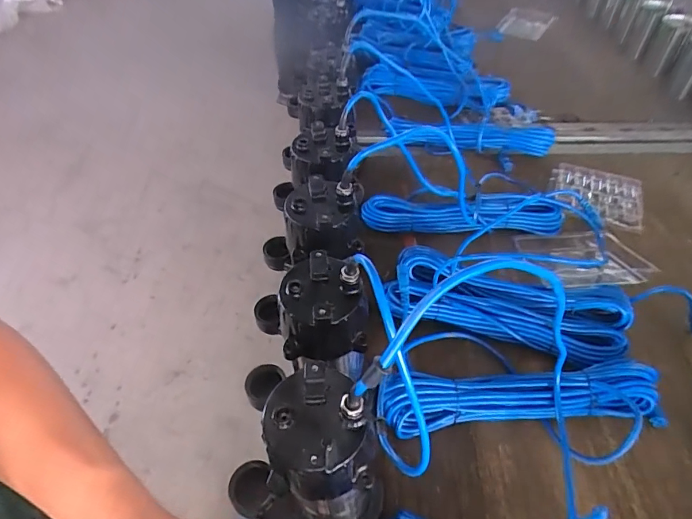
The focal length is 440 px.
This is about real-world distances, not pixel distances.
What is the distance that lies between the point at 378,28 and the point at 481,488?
1.149 meters

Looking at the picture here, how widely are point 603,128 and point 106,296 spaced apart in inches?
70.67

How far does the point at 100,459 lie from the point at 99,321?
61.95 inches

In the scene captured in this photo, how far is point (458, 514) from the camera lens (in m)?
0.503

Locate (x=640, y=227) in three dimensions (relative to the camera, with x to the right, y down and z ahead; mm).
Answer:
(564, -62, 840)

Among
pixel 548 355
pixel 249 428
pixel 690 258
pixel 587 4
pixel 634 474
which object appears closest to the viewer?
pixel 634 474

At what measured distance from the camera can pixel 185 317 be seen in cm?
171.3

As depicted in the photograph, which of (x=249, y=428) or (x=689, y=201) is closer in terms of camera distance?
(x=689, y=201)

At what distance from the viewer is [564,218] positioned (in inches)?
31.57

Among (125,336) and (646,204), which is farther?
(125,336)

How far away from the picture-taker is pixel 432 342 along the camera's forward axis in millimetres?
648

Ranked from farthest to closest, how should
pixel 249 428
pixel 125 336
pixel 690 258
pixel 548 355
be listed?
1. pixel 125 336
2. pixel 249 428
3. pixel 690 258
4. pixel 548 355

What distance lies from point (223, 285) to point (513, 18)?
1.473 meters

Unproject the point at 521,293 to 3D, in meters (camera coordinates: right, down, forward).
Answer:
(0.271, 0.053, 0.677)

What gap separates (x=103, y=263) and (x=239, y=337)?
0.783m

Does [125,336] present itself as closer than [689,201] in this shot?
No

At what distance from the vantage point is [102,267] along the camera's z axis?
76.22 inches

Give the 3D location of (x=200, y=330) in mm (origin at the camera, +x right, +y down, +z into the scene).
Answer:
(-561, 273, 1689)

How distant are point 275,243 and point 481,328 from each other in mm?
358

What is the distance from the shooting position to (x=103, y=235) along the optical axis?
204.8cm

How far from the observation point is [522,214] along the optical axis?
2.596 feet

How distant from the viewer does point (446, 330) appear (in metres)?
0.656

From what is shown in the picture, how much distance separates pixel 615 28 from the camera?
1.717 m
